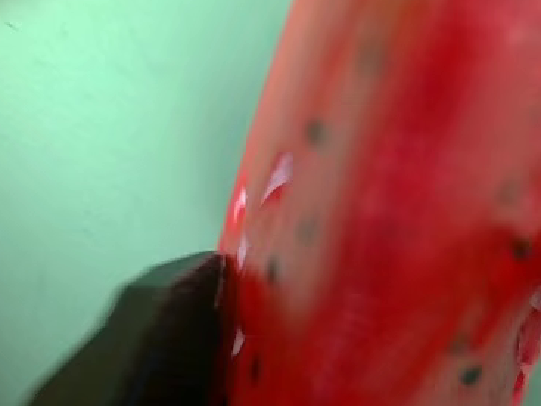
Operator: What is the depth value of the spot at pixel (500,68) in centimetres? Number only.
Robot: 6.8
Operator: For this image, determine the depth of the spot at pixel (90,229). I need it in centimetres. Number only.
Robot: 12.9
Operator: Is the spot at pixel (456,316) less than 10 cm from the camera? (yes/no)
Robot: yes
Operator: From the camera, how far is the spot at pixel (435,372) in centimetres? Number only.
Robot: 6.9
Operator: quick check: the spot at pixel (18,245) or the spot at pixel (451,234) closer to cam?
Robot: spot at pixel (451,234)
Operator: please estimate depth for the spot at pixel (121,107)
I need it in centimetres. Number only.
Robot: 13.3
